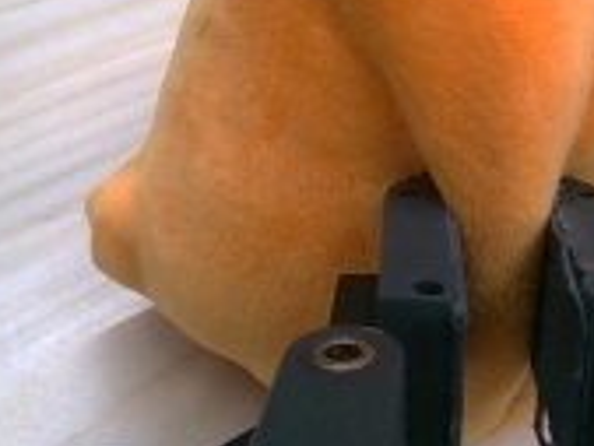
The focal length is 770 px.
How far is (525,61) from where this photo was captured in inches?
3.20

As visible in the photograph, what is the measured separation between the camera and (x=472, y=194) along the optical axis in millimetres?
90

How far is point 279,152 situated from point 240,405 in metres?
0.075

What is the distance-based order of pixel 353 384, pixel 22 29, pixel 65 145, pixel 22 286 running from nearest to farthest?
pixel 353 384
pixel 22 286
pixel 65 145
pixel 22 29

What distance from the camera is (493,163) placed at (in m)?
0.087

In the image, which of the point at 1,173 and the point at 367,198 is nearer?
the point at 367,198

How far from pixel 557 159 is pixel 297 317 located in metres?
0.043

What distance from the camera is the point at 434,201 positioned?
9.3 centimetres

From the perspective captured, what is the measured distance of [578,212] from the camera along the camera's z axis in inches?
3.46

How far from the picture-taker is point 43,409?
0.154 m

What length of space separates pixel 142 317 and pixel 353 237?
3.14 inches

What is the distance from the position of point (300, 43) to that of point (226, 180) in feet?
0.071

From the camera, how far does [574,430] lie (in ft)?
0.238

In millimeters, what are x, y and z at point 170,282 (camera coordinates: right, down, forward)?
(-18, 9, 118)

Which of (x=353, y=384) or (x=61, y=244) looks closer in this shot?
(x=353, y=384)

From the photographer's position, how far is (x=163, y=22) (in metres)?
0.226

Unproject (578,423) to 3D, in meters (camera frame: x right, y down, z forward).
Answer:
(0.028, 0.020, 0.072)

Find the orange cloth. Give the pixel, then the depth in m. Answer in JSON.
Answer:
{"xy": [507, 26], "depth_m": 0.080}
